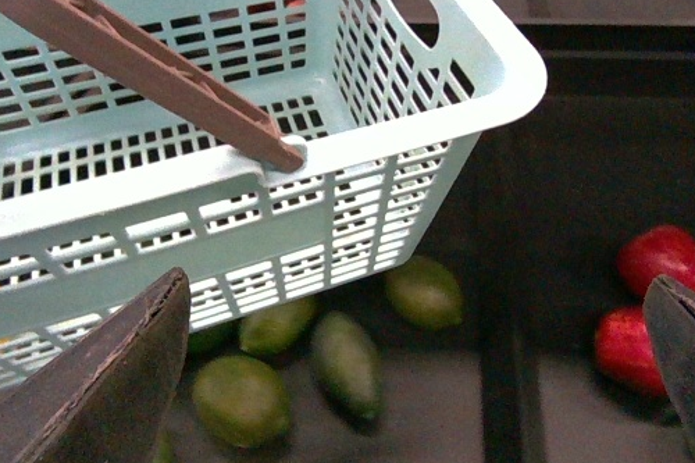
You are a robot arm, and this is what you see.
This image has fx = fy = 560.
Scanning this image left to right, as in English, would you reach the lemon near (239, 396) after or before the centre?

Before.

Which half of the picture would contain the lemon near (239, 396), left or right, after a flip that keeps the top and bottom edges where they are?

Right.

